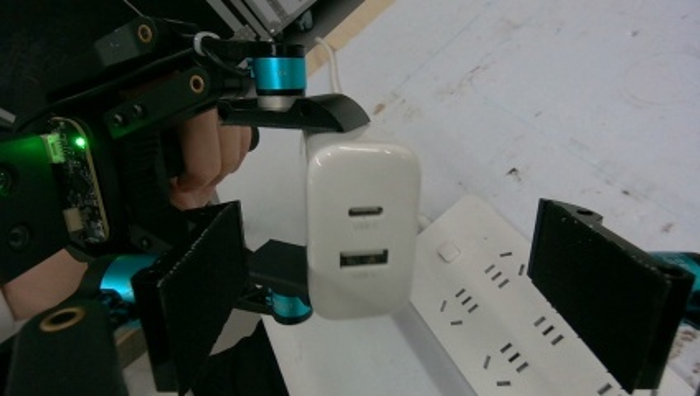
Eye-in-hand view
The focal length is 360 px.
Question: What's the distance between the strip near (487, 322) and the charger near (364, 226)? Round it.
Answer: About 17 centimeters apart.

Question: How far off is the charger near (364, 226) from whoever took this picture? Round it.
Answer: Roughly 9 centimeters.

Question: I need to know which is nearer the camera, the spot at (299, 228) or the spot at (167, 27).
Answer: The nearer one is the spot at (167, 27).

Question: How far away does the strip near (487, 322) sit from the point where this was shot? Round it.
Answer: 22 centimeters.

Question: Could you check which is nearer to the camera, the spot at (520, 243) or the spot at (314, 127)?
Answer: The spot at (314, 127), it seems.

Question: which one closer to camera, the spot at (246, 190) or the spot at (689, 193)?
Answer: That's the spot at (689, 193).

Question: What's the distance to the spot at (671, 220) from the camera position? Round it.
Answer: Its depth is about 22 centimeters.

